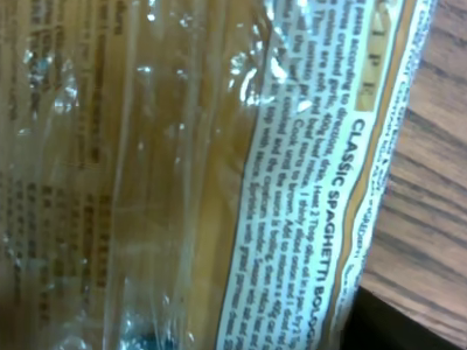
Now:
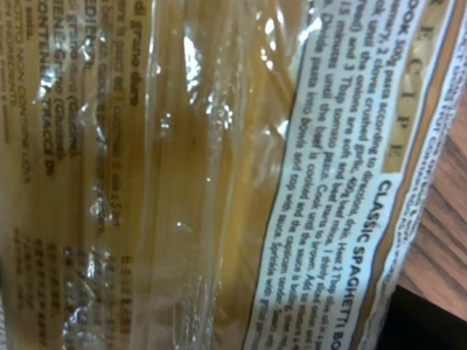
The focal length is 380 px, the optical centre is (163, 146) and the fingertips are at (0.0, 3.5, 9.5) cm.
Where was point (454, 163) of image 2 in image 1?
[435, 138]
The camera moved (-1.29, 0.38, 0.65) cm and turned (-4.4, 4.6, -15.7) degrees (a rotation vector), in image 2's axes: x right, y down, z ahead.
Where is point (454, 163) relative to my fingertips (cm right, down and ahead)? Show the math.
In image 1: (435, 138)
Lens distortion: small
Without the rotation = (435, 138) rotated by (4.4, -4.6, 15.7) degrees = (387, 176)
Disparity in x = 387 − 454 = -67 px
Pixels from centre = 387 − 163 = 224 px
Depth = (focal length × move right − pixels from centre × move ahead) / disparity = (380 × (-1.29) − 224 × 0.65) / (-67) = (-490.2 − 145.6) / (-67) = -635.8 / (-67) = 9.5 cm
Right of the camera = (x − centre x) × depth / focal length = (454 − 163) × 9.5 / 380 = 7.3 cm
Down from the camera = (y − centre y) × depth / focal length = (163 − 146) × 9.5 / 380 = 0.4 cm
From the fingertips = (right, down, depth) − fingertips = (7.3, 0.4, 9.5) − (0.0, 3.5, 9.5) = (7.3, -3.1, 0.0) cm
Between the fingers? no
